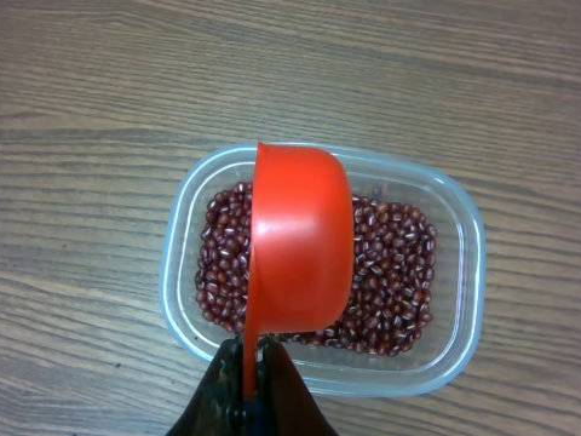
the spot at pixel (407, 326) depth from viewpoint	0.23m
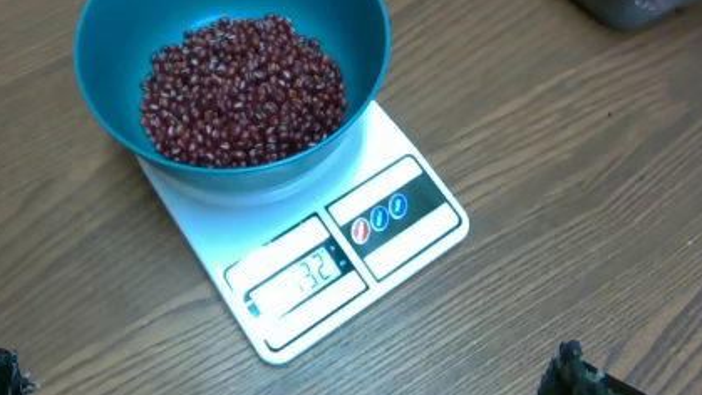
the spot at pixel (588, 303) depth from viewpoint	0.35m
